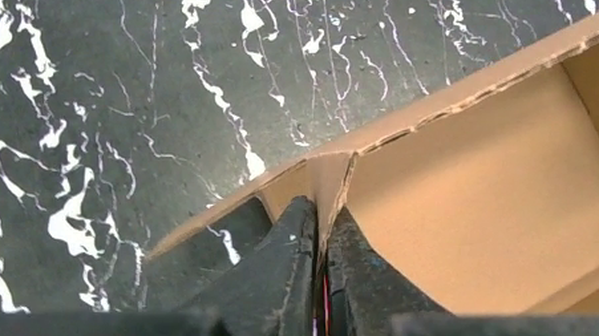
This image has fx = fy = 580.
The lateral offset of the cardboard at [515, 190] from the gripper fingertips is 140 mm right.
